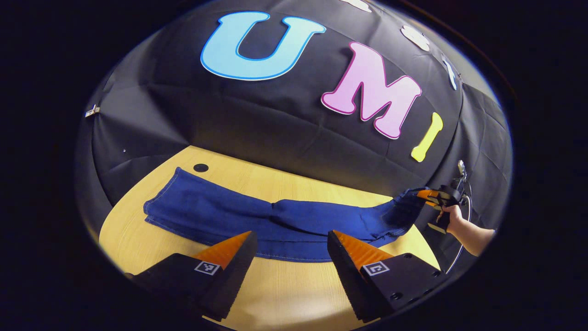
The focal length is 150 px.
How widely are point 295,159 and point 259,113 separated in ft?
0.759

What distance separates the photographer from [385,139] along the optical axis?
0.470 meters

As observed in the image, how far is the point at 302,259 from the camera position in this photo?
275 millimetres

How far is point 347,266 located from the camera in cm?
7.6

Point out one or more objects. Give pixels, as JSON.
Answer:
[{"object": "light wooden counter", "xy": [285, 294]}]

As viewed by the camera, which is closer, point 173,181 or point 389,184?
point 173,181

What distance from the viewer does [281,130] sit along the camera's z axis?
0.457 m

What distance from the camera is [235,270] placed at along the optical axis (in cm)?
7.2

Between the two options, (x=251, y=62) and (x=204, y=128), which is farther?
(x=204, y=128)

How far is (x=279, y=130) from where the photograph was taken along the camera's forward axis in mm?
457

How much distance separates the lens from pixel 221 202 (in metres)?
0.352

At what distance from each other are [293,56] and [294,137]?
0.971ft

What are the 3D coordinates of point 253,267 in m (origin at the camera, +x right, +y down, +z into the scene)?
(-0.082, 0.234, 0.229)

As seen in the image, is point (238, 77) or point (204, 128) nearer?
point (238, 77)

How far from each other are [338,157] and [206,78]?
0.553 m

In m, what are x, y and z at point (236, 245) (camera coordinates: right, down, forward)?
(-0.050, 0.077, 0.104)

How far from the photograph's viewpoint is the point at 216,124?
1.445ft

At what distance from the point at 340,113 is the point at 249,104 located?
28.0 centimetres
